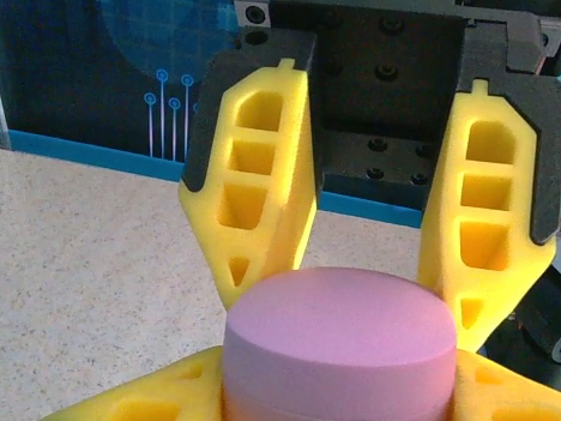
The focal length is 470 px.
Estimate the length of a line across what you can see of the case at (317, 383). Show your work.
Physical size ≈ 3.5 cm
Endpoints: (223, 383), (454, 383)
Size in pixels = 454 - 223 = 231 px
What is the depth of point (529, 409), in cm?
6.7
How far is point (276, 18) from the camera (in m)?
0.124
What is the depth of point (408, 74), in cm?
13.2
